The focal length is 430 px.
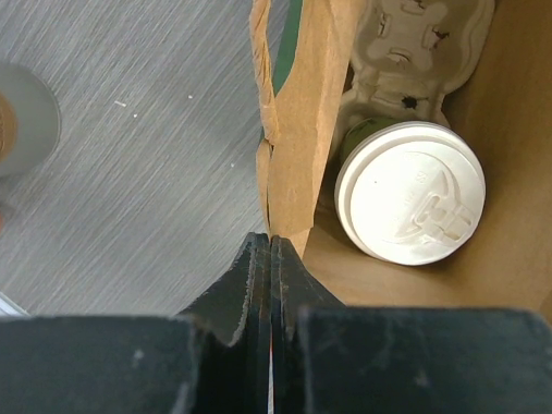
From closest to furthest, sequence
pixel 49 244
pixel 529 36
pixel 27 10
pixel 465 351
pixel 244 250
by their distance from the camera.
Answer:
1. pixel 465 351
2. pixel 244 250
3. pixel 529 36
4. pixel 27 10
5. pixel 49 244

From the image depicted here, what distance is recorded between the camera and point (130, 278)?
0.44 metres

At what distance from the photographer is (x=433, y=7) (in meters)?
0.30

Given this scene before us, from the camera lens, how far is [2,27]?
0.39 metres

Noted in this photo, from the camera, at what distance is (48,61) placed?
393 millimetres

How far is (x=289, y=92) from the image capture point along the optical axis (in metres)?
0.16

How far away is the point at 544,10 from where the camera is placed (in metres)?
0.24

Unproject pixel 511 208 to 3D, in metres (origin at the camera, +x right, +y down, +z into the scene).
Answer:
(0.138, 0.001, 0.249)

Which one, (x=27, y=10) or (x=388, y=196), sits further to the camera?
(x=27, y=10)

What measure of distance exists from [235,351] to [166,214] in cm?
38.7

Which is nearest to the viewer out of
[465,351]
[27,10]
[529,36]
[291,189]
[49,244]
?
[465,351]

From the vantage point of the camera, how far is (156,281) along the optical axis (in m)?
0.44

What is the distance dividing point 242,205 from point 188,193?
2.07 inches

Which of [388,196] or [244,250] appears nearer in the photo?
[244,250]

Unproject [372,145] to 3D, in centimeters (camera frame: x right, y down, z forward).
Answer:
(5.6, -3.6, 24.5)

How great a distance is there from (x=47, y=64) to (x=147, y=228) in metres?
0.18

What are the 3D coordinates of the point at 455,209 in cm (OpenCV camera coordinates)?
(10.9, 0.2, 25.7)

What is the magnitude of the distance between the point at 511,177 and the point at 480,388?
25.8 cm

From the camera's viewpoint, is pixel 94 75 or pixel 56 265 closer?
pixel 94 75

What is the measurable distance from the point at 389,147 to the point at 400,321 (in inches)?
8.76

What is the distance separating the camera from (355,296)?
0.794 ft

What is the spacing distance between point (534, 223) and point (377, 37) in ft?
0.57

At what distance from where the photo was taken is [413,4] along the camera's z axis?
12.02 inches
